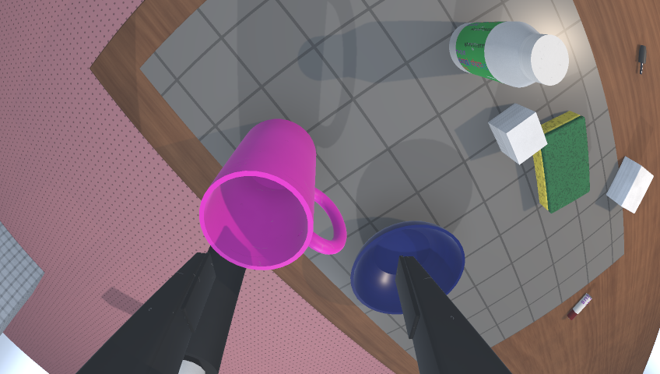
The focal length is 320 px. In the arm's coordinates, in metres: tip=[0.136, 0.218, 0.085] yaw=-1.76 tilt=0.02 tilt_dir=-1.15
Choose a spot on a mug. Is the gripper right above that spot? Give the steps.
Mug: pixel (264, 206)
Where the gripper would land: (311, 153)
Offset right in the picture ~ -0.038 m
Offset up in the picture ~ -0.034 m
Picture right, in the arm's axes = (cos(yaw), sin(yaw)) = (cos(-1.76), sin(-1.76)) = (-0.188, -0.982)
Picture up, in the arm's axes = (-sin(yaw), cos(yaw)) = (0.982, -0.188)
Move = offset right * picture right + offset up * picture up = -0.038 * (-0.188, -0.982) + (-0.034) * (0.982, -0.188) = (-0.026, 0.044) m
Target = tip + move = (0.136, 0.218) + (-0.026, 0.044) = (0.110, 0.262) m
Distance to move = sqrt((-0.026)**2 + 0.044**2) = 0.051 m
Lined up (within 0.02 m)? 0.051 >= 0.02, so no
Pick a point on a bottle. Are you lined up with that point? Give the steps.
Bottle: pixel (509, 53)
Where the gripper would land: (311, 153)
Offset right in the picture ~ 0.120 m
Offset up in the picture ~ 0.099 m
Picture right, in the arm's axes = (cos(yaw), sin(yaw)) = (cos(-1.76), sin(-1.76)) = (-0.188, -0.982)
Picture up, in the arm's axes = (-sin(yaw), cos(yaw)) = (0.982, -0.188)
Move = offset right * picture right + offset up * picture up = 0.120 * (-0.188, -0.982) + 0.099 * (0.982, -0.188) = (0.075, -0.136) m
Target = tip + move = (0.136, 0.218) + (0.075, -0.136) = (0.211, 0.082) m
Distance to move = sqrt(0.075**2 + (-0.136)**2) = 0.155 m
Lined up (within 0.02 m)? 0.155 >= 0.02, so no
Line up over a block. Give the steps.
Block: pixel (518, 132)
Where the gripper would land: (311, 153)
Offset right in the picture ~ 0.175 m
Offset up in the picture ~ 0.036 m
Picture right, in the arm's axes = (cos(yaw), sin(yaw)) = (cos(-1.76), sin(-1.76)) = (-0.188, -0.982)
Picture up, in the arm's axes = (-sin(yaw), cos(yaw)) = (0.982, -0.188)
Move = offset right * picture right + offset up * picture up = 0.175 * (-0.188, -0.982) + 0.036 * (0.982, -0.188) = (0.002, -0.179) m
Target = tip + move = (0.136, 0.218) + (0.002, -0.179) = (0.138, 0.039) m
Distance to move = sqrt(0.002**2 + (-0.179)**2) = 0.179 m
Lined up before the move (within 0.02 m)? 0.179 >= 0.02, so no
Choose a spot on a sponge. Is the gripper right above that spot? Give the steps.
Sponge: pixel (563, 162)
Where the gripper would land: (311, 153)
Offset right in the picture ~ 0.247 m
Offset up in the picture ~ 0.008 m (measured in the arm's xy plane; from this camera angle, the point appears below the landing spot)
Picture right, in the arm's axes = (cos(yaw), sin(yaw)) = (cos(-1.76), sin(-1.76)) = (-0.188, -0.982)
Picture up, in the arm's axes = (-sin(yaw), cos(yaw)) = (0.982, -0.188)
Move = offset right * picture right + offset up * picture up = 0.247 * (-0.188, -0.982) + 0.008 * (0.982, -0.188) = (-0.039, -0.244) m
Target = tip + move = (0.136, 0.218) + (-0.039, -0.244) = (0.097, -0.026) m
Distance to move = sqrt((-0.039)**2 + (-0.244)**2) = 0.247 m
Lined up (within 0.02 m)? 0.247 >= 0.02, so no
